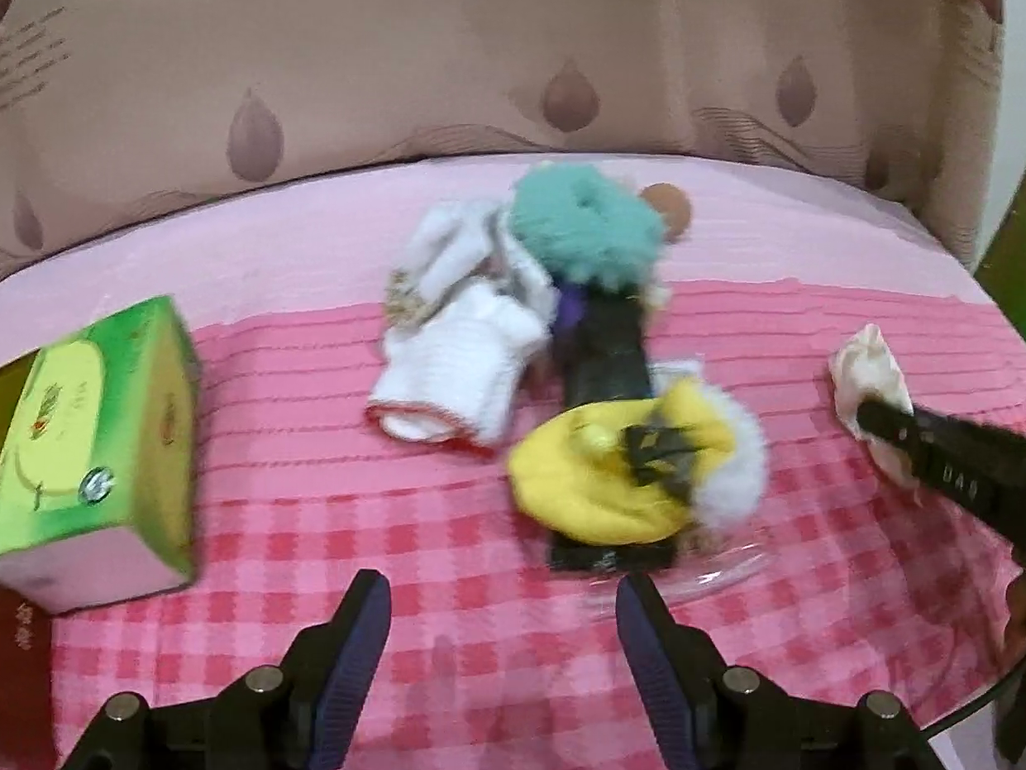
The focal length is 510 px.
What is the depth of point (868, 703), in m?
0.060
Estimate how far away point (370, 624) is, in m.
0.100
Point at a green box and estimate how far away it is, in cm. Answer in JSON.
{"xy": [89, 505], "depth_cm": 13.5}
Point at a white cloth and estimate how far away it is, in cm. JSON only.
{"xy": [448, 382], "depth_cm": 21.1}
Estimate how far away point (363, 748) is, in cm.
15.0
